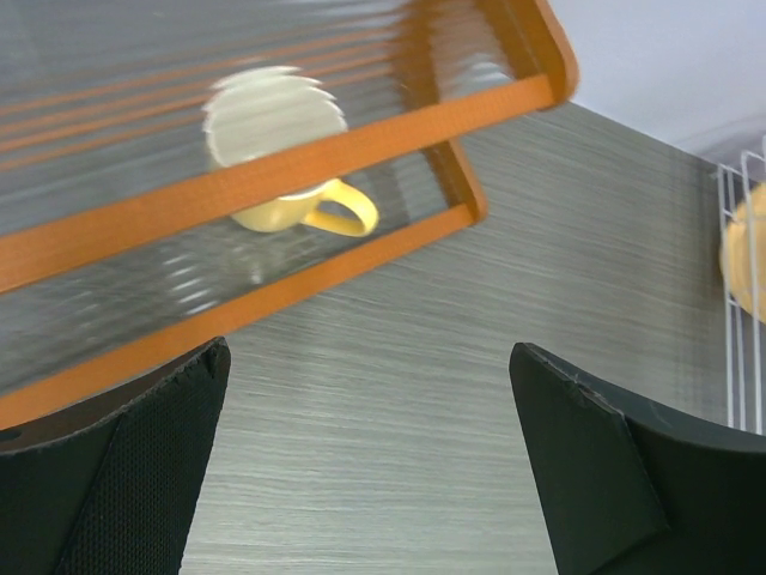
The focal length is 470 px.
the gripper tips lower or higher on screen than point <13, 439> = higher
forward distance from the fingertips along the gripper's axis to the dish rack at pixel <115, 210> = 70 mm
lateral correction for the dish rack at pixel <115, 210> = left
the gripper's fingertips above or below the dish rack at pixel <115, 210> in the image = below
